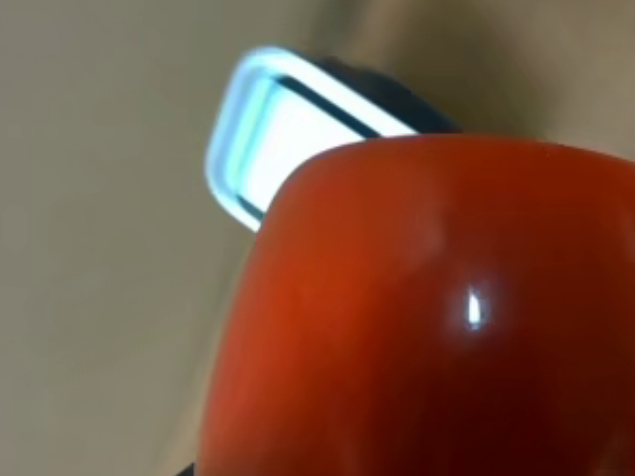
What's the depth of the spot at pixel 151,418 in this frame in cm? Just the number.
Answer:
55.8
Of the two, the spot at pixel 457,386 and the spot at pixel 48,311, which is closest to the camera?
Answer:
spot at pixel 457,386
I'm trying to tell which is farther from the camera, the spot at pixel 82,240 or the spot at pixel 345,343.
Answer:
spot at pixel 82,240
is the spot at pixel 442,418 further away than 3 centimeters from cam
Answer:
yes
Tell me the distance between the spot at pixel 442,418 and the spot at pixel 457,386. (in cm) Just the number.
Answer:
0.3
